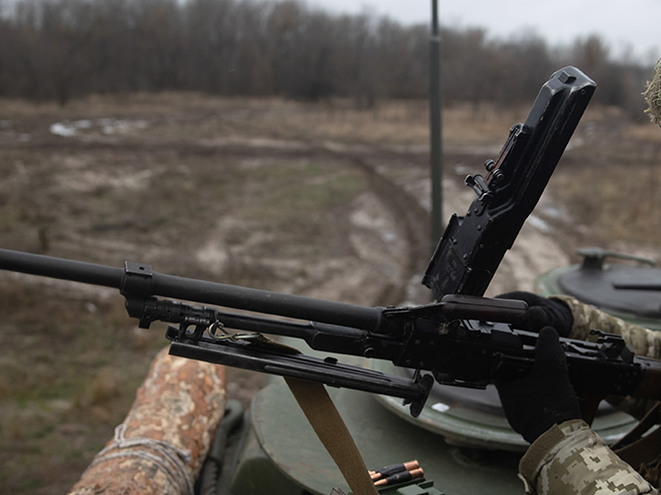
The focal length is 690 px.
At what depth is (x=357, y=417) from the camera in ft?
11.1

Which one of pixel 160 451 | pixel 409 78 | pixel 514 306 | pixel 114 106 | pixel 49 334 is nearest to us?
pixel 514 306

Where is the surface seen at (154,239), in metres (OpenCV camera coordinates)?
(-3.03, -0.15, 12.72)

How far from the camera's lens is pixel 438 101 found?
544 cm

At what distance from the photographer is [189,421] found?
380 cm

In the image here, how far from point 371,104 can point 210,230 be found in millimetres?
13129

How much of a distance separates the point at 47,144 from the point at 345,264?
10.7 m

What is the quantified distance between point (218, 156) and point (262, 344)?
17.5 metres

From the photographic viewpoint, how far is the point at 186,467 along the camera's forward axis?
11.5 ft

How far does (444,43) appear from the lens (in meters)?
11.3

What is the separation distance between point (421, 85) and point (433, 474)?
18.3 m

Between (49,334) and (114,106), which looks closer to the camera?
(49,334)

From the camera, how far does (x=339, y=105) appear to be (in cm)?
2629

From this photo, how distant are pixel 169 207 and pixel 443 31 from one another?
7.16 m

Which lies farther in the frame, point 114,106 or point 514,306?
point 114,106

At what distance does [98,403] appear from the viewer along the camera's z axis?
282 inches

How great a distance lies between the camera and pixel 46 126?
71.3 ft

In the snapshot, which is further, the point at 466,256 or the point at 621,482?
the point at 466,256

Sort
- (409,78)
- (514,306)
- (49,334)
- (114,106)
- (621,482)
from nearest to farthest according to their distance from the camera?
(621,482) → (514,306) → (49,334) → (409,78) → (114,106)

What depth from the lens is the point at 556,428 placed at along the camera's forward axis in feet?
7.23

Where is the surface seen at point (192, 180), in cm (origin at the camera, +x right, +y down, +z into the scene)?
(-316, -157, 1687)

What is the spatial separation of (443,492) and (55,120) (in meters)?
22.7

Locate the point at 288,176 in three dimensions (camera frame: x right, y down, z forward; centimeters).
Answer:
(-99, -178, 1771)
